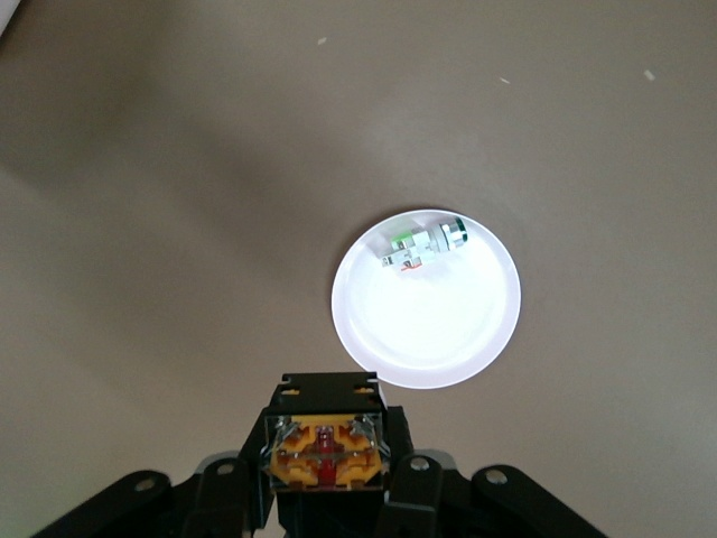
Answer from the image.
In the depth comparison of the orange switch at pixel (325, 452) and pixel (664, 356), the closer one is the orange switch at pixel (325, 452).
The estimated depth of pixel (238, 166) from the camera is 41 centimetres.
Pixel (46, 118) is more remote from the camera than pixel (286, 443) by 28 centimetres.
